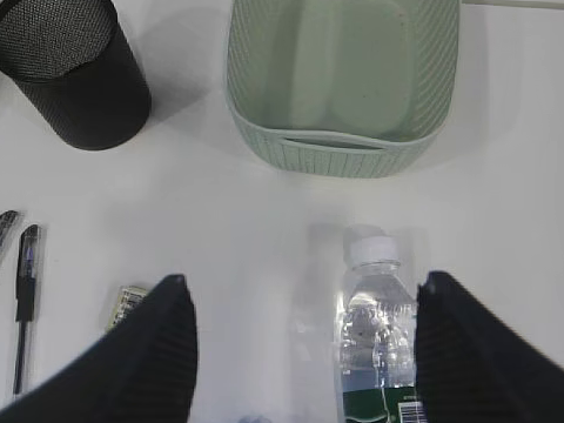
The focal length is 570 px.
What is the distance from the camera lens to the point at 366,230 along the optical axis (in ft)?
1.41

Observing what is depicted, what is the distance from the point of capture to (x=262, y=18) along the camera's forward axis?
466 millimetres

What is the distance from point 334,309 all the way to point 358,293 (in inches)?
1.48

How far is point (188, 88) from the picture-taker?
473 mm

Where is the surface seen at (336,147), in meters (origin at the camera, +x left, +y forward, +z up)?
(-0.035, 0.366, 0.041)

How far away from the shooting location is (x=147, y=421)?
91 millimetres

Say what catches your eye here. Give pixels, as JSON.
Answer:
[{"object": "water bottle", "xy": [382, 362]}]

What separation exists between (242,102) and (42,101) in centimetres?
13.4

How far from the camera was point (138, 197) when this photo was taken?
0.44m

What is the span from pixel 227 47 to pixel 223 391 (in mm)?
229

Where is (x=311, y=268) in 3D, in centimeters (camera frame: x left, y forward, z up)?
(-2.2, 42.1, -4.1)

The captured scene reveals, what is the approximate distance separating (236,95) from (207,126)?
0.217ft

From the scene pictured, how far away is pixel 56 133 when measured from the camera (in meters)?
0.45

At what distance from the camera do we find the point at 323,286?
41.6 cm

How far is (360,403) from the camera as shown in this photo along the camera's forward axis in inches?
13.50

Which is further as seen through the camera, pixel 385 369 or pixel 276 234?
pixel 276 234

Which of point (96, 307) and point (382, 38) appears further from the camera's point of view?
point (382, 38)

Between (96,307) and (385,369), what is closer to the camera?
(385,369)
